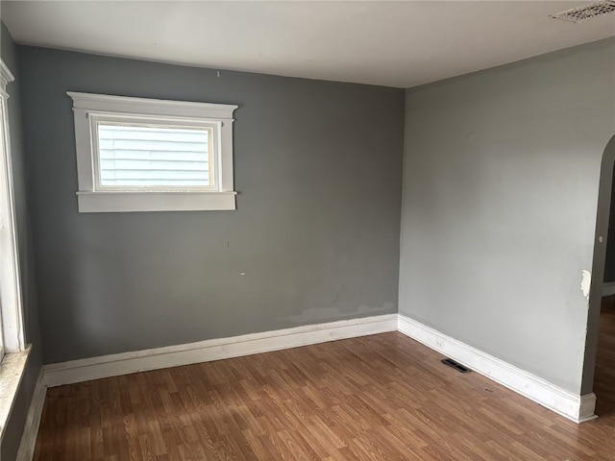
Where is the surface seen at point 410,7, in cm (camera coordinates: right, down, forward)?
(49, -106, 211)

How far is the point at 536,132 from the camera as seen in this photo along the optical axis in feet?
9.79

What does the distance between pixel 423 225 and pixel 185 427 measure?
257 centimetres

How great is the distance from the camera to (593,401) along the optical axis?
9.34 feet

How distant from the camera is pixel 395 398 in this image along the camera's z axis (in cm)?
309

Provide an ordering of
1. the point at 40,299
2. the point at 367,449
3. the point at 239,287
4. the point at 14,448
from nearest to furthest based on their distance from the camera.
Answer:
the point at 14,448 < the point at 367,449 < the point at 40,299 < the point at 239,287

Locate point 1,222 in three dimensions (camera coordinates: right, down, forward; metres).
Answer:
(-1.54, -0.04, 2.23)

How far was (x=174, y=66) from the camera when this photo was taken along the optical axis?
3287mm

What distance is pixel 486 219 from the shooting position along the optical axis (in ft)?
11.1

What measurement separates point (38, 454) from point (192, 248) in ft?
5.34

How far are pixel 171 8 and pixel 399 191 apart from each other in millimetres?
2692

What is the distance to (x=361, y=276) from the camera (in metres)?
4.18

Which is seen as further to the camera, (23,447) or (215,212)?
(215,212)

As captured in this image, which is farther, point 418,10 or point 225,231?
point 225,231

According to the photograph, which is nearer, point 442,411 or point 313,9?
point 313,9

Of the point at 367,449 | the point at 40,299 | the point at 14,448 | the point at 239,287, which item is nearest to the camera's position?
the point at 14,448

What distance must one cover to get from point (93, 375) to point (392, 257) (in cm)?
275

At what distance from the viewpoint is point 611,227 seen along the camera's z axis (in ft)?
18.2

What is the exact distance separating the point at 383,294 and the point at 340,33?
258cm

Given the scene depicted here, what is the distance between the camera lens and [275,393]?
3.14m

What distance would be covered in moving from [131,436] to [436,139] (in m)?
3.19

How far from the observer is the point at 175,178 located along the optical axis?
3412 mm

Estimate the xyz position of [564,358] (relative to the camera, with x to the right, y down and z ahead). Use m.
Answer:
(1.67, 0.83, 2.87)
